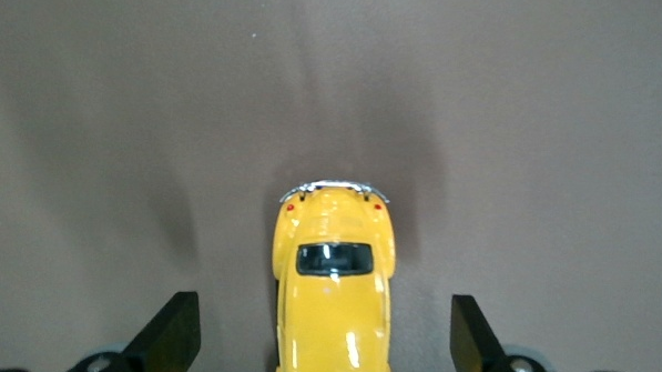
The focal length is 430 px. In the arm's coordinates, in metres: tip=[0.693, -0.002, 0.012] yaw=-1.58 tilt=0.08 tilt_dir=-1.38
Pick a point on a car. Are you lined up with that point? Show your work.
Car: pixel (332, 308)
Where the gripper would land: (329, 304)
Gap right in the image ≈ 0.001 m
Gap up in the image ≈ 0.009 m
Image right, in the arm's axes = (cos(yaw), sin(yaw)) = (cos(-1.58), sin(-1.58)) = (-0.009, -1.000)
Image up, in the arm's axes = (-sin(yaw), cos(yaw)) = (1.000, -0.009)
Move = gap right × image right + gap up × image up = 0.001 × (-0.009, -1.000) + 0.009 × (1.000, -0.009) = (0.009, -0.001) m
New position = tip + move = (0.693, -0.002) + (0.009, -0.001) = (0.702, -0.003) m
Length of the move = √(0.009² + (-0.001)²) = 0.009 m
Lined up (within 0.02 m)? 0.009 < 0.02, so yes
